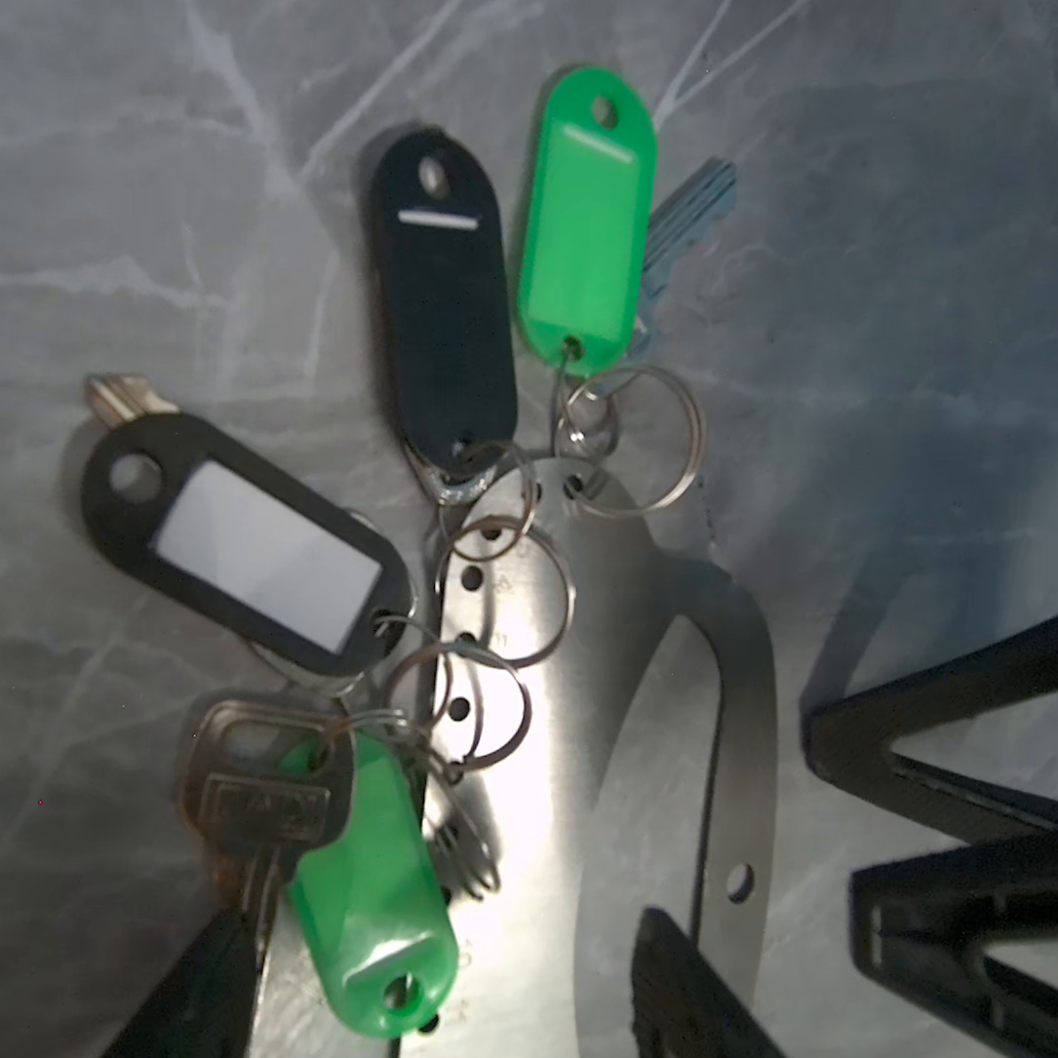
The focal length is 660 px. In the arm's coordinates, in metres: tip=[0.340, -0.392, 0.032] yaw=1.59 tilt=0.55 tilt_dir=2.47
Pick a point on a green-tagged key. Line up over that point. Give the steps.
Green-tagged key: pixel (371, 893)
Where the gripper would land: (411, 912)
Offset right in the image ≈ -0.007 m
Offset up in the image ≈ 0.003 m
Image right, in the arm's axes = (cos(yaw), sin(yaw)) = (cos(1.59), sin(1.59)) = (-0.019, 1.000)
Image up, in the arm's axes = (-sin(yaw), cos(yaw)) = (-1.000, -0.019)
Move = offset right * image right + offset up * image up = -0.007 * (-0.019, 1.000) + 0.003 * (-1.000, -0.019) = (-0.003, -0.007) m
Goal = tip + move = (0.340, -0.392) + (-0.003, -0.007) = (0.337, -0.399) m
Distance to move = sqrt((-0.003)^2 + (-0.007)^2) = 0.008 m
Lined up before moving (within 0.02 m)? 0.008 < 0.02, so yes
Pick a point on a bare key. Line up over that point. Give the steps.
Bare key: pixel (258, 801)
Where the gripper would land: (411, 912)
Offset right in the image ≈ -0.023 m
Offset up in the image ≈ 0.018 m
Image right, in the arm's axes = (cos(yaw), sin(yaw)) = (cos(1.59), sin(1.59)) = (-0.019, 1.000)
Image up, in the arm's axes = (-sin(yaw), cos(yaw)) = (-1.000, -0.019)
Move = offset right * image right + offset up * image up = -0.023 * (-0.019, 1.000) + 0.018 * (-1.000, -0.019) = (-0.018, -0.023) m
Goal = tip + move = (0.340, -0.392) + (-0.018, -0.023) = (0.322, -0.415) m
Distance to move = sqrt((-0.018)^2 + (-0.023)^2) = 0.029 m
Lined up before moving (within 0.02 m)? 0.029 >= 0.02, so no
